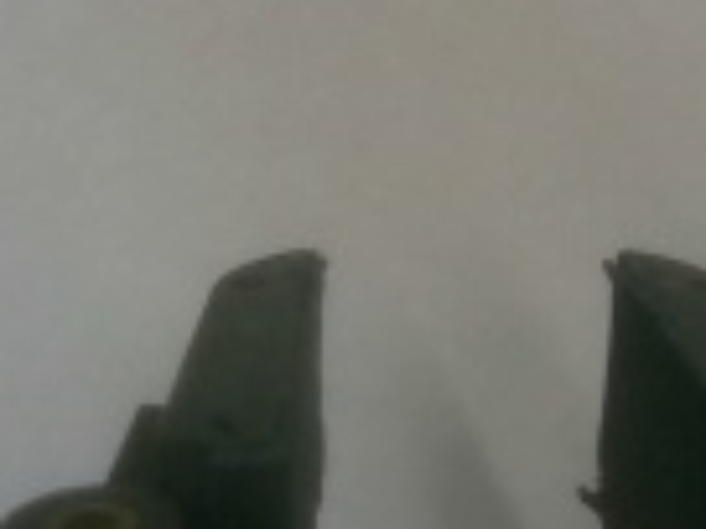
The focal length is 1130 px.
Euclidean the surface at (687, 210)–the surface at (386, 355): 4.6 cm
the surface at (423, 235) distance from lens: 15.4 cm
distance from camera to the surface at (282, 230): 15.6 cm
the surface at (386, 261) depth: 15.3 cm
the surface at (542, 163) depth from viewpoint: 15.8 cm
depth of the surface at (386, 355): 14.7 cm
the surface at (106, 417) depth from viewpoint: 14.6 cm
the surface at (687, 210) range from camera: 15.3 cm
